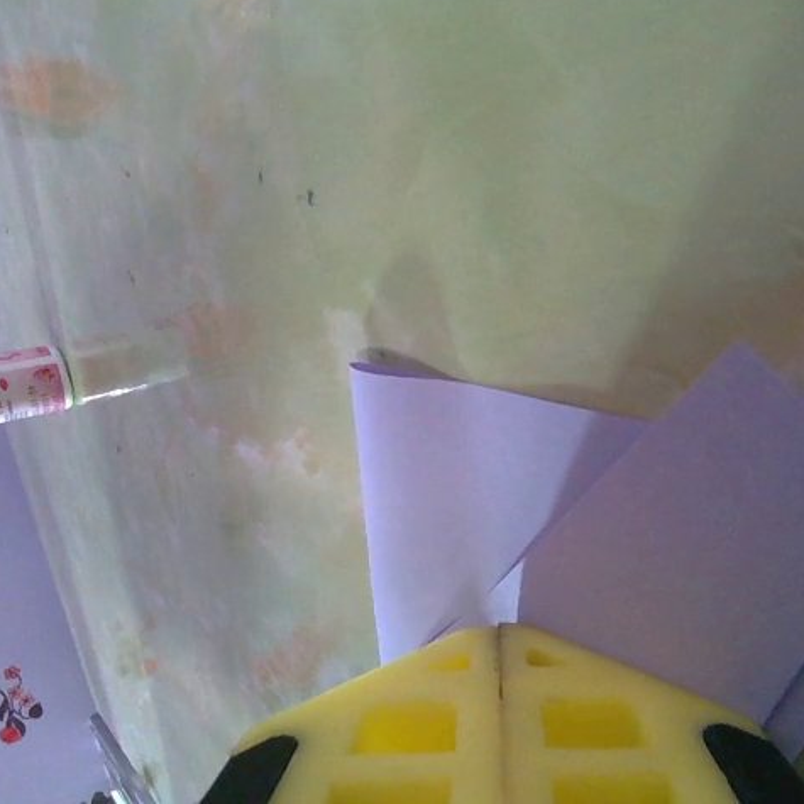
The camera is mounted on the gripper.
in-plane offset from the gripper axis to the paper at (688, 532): Right by 1.9cm; up by 3.1cm.
